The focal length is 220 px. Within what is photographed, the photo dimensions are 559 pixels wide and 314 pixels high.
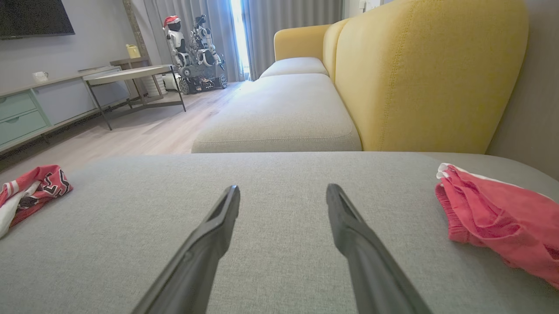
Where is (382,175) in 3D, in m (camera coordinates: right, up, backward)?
(0.178, -0.002, -0.371)

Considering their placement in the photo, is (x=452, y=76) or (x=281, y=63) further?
(x=281, y=63)

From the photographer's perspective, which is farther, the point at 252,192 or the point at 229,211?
the point at 252,192

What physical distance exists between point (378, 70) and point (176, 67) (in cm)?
377.1

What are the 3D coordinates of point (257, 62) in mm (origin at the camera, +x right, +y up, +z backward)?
(-366, 1866, -3553)

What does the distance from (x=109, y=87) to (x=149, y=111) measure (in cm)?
45.5

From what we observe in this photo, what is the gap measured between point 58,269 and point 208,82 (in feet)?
11.113

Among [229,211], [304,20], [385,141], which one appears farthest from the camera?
[304,20]

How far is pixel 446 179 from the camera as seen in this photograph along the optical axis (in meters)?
0.277

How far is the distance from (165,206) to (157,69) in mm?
2252

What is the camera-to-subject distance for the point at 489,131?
1.731 ft

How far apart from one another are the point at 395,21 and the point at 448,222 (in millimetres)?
479

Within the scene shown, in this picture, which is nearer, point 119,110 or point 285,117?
point 285,117

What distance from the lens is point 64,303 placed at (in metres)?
0.233

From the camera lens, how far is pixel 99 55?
2491 millimetres

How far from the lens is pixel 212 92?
311.6cm

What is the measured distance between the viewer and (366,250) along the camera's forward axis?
0.075 meters

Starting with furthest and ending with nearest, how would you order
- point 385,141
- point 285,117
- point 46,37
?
point 46,37
point 285,117
point 385,141

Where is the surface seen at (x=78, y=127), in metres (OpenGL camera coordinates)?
(-2.152, 0.500, -2.219)

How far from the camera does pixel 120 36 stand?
108.43 inches

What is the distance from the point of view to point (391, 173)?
378mm

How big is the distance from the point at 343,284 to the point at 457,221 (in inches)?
6.03

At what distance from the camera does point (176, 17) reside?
3.168 meters
